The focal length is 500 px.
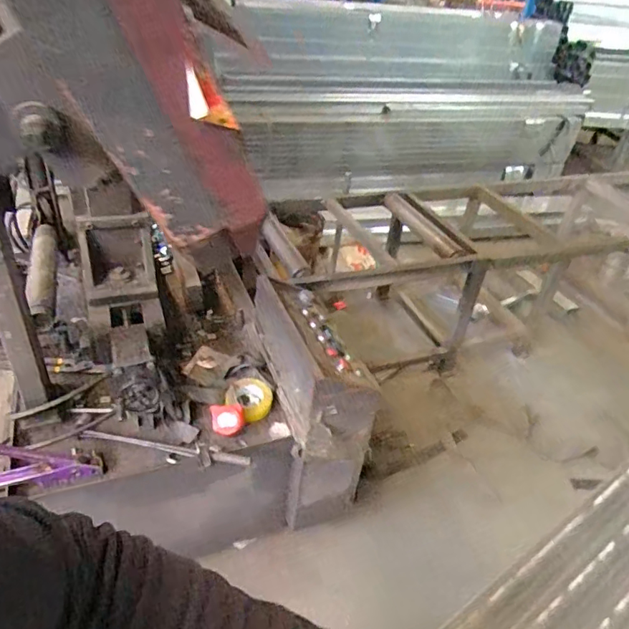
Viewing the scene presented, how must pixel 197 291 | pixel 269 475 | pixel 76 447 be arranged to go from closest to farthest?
pixel 76 447 < pixel 269 475 < pixel 197 291

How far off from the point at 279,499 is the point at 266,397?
0.959ft

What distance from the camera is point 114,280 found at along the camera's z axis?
1520mm

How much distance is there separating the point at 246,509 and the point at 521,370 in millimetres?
1602

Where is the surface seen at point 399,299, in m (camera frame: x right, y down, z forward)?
(0.413, -0.071, 2.467)

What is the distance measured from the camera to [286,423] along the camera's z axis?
4.526ft

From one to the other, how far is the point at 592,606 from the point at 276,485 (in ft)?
3.260

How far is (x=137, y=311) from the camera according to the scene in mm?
1565

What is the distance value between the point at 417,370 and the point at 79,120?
198.4 centimetres

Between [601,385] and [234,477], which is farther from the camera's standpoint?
[601,385]

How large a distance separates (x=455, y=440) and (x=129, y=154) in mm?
1819

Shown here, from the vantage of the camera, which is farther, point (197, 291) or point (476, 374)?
point (476, 374)

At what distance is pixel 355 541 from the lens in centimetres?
178.8

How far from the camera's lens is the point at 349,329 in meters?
2.708

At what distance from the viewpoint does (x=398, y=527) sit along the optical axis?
1785 mm

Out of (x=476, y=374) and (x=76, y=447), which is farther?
(x=476, y=374)

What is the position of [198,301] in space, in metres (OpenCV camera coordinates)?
(-0.409, -0.047, 1.778)

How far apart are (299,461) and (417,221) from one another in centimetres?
153.5

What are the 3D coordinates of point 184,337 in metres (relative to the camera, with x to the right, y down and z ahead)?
(-0.461, 0.083, 1.781)

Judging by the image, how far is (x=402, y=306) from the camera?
243.8 cm

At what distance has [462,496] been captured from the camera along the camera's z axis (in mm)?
1823

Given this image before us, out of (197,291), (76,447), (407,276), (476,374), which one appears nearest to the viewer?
(76,447)

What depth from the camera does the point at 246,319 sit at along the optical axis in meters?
1.718
